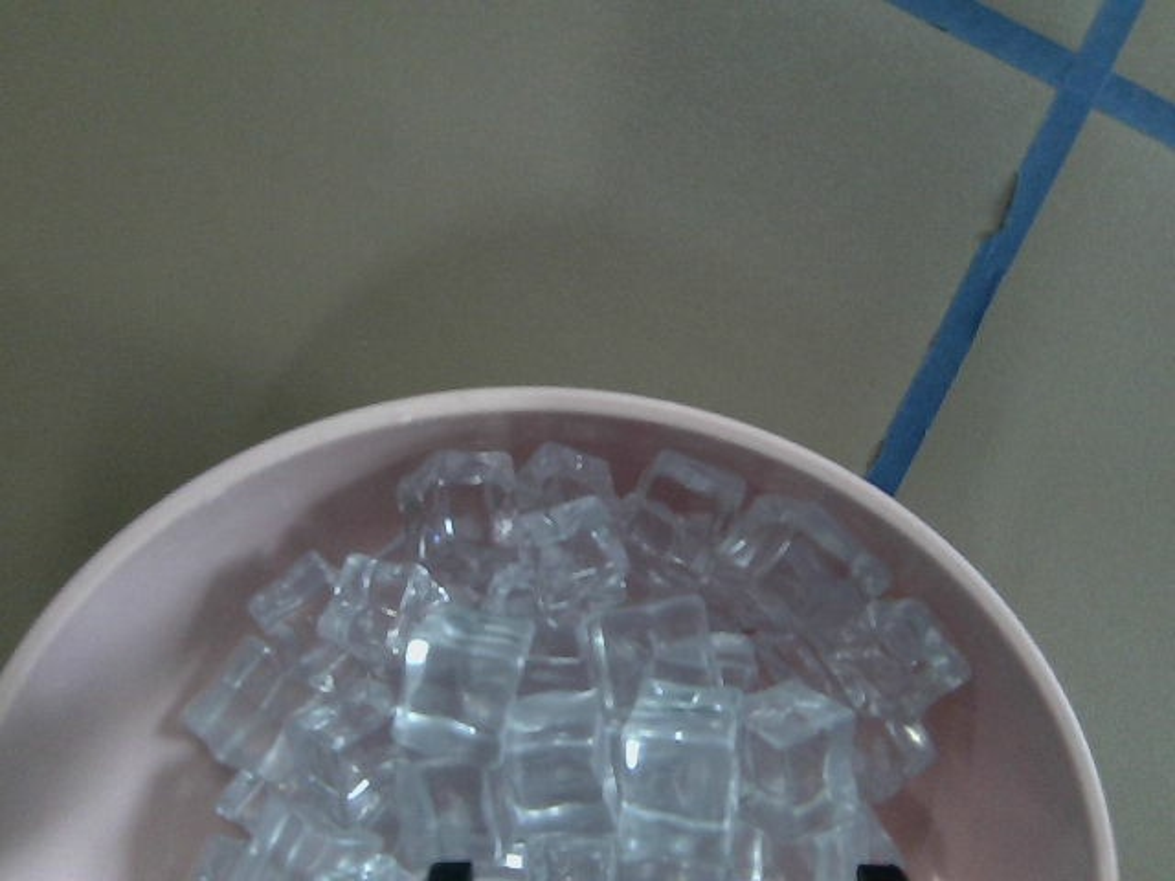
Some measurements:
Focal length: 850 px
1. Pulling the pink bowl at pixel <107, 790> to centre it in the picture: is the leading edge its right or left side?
right
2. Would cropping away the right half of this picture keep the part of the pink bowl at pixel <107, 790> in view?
yes
